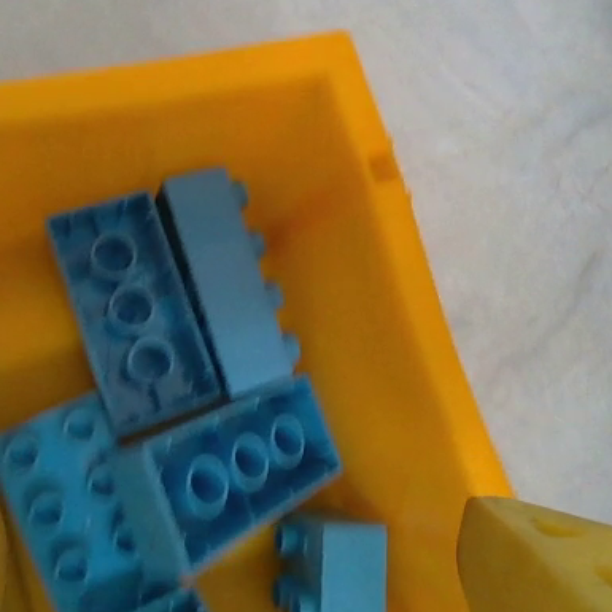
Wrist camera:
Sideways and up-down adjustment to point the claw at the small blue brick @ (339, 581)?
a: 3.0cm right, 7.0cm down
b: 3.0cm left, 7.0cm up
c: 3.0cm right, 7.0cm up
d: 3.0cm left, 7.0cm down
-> a
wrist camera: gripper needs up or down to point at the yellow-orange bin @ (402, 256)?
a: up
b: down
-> a
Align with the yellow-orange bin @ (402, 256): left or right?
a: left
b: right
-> b
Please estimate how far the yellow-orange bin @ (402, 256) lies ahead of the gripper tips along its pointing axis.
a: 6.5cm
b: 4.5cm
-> a
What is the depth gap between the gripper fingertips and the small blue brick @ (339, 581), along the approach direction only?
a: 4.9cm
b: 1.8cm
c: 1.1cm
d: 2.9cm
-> a
